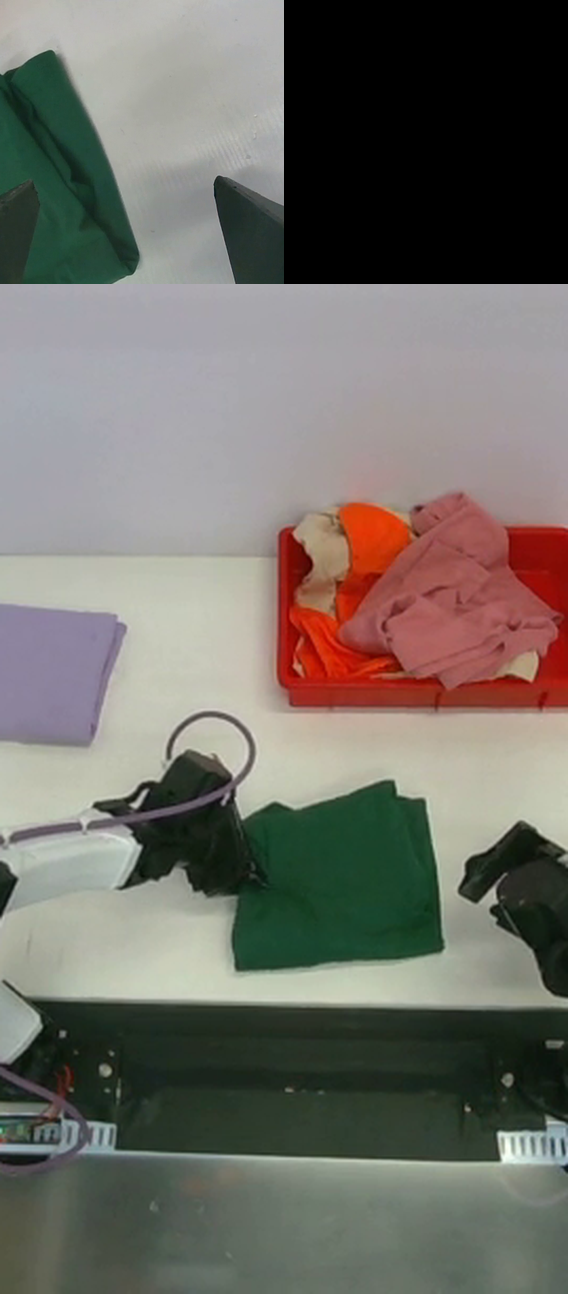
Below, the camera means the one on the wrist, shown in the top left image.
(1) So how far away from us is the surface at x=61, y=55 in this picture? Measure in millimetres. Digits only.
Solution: 284
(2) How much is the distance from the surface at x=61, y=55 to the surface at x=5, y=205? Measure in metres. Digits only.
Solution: 0.205
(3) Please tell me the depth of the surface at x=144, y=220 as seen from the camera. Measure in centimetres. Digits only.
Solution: 24.1
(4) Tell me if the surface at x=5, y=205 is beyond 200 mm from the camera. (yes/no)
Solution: No
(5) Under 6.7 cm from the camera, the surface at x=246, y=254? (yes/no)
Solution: No
